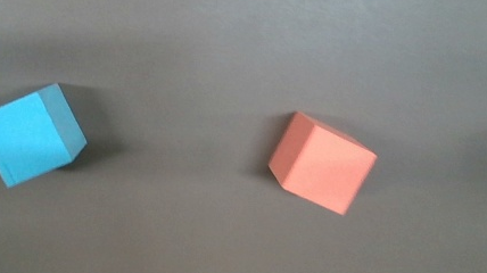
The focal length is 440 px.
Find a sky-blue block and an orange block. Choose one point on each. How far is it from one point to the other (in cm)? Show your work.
Sky-blue block: at (32, 137), depth ≈ 33.9 cm
Orange block: at (320, 165), depth ≈ 36.0 cm
Gap across the image ≈ 22.8 cm
Depth gap = 36.0 − 33.9 = 2.1 cm
Straight-line distance = √(gap across the image² + depth gap²) = √(22.8² + 2.1²) = 22.9 cm
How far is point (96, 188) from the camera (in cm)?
41.8
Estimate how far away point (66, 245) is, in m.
0.430
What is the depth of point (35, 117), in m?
0.336
